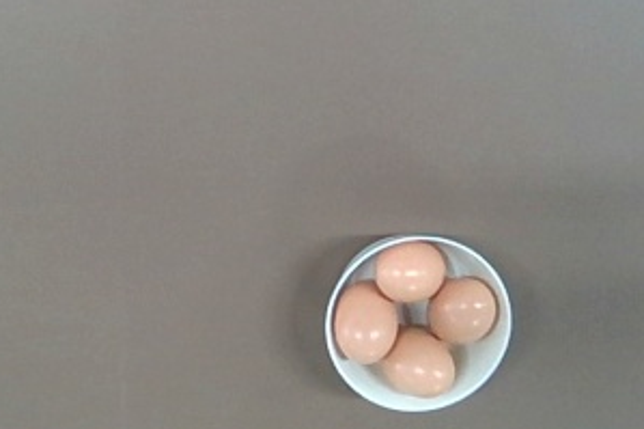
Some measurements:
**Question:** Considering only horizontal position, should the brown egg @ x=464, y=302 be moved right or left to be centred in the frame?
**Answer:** left

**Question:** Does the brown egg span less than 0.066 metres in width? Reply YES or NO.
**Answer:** YES

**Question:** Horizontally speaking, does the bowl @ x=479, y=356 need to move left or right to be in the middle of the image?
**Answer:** left

